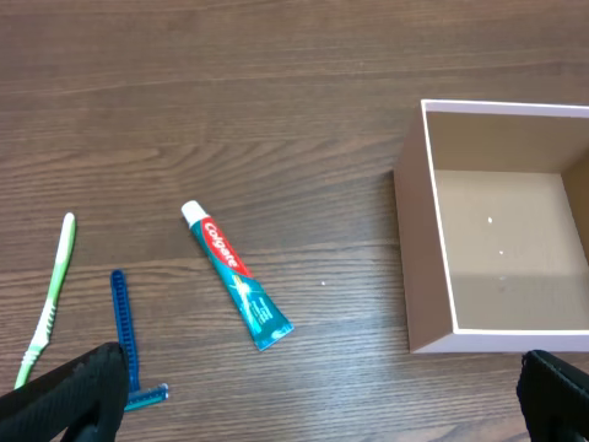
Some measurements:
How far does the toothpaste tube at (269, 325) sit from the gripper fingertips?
Approximately 239 mm.

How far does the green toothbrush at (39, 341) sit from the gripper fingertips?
Approximately 321 mm.

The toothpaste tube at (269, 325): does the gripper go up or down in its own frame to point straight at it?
Down.

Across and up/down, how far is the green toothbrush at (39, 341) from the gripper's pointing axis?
Left: 228 mm / down: 151 mm.

